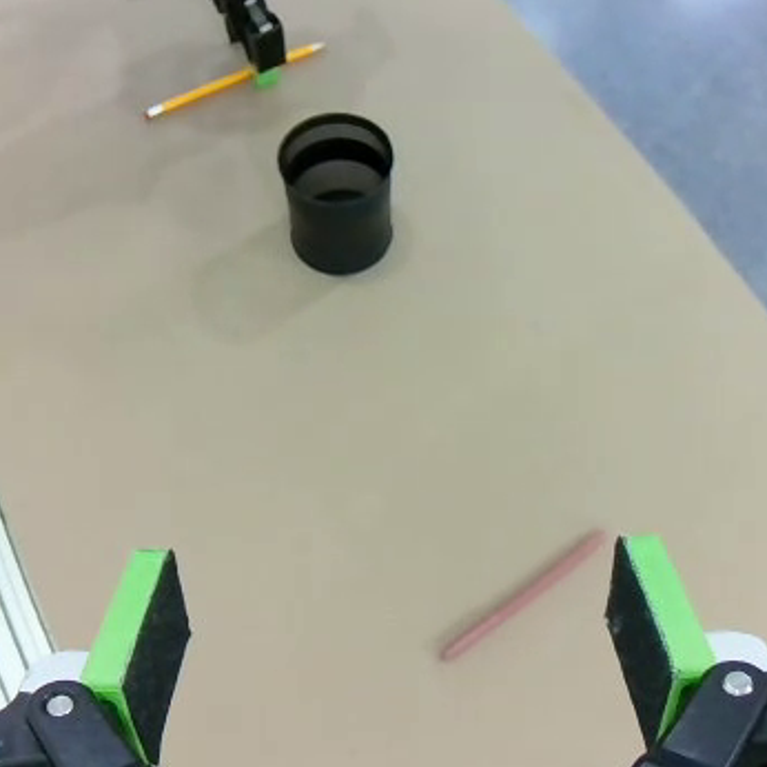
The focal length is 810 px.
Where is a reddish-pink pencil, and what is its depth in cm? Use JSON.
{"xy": [592, 541], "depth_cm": 53.5}
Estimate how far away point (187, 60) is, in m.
0.731
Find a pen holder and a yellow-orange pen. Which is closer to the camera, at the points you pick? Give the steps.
Pen holder: at (335, 158), depth ≈ 61.3 cm
Yellow-orange pen: at (307, 49), depth ≈ 72.8 cm
Compare the depths: 61.3 < 72.8
Closer to the camera: pen holder
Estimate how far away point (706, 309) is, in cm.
61.4
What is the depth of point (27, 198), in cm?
66.4
